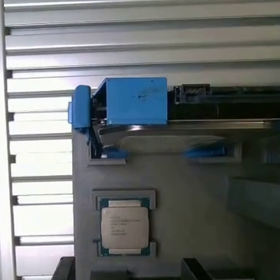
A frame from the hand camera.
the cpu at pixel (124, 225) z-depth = 11 inches
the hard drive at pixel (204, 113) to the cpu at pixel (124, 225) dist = 6 inches
